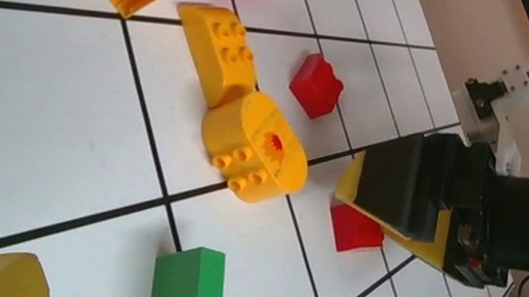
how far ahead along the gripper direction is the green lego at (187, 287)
0.106 m.

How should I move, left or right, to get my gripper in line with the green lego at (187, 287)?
Left.

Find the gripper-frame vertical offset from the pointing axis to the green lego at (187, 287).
0.116 m down.

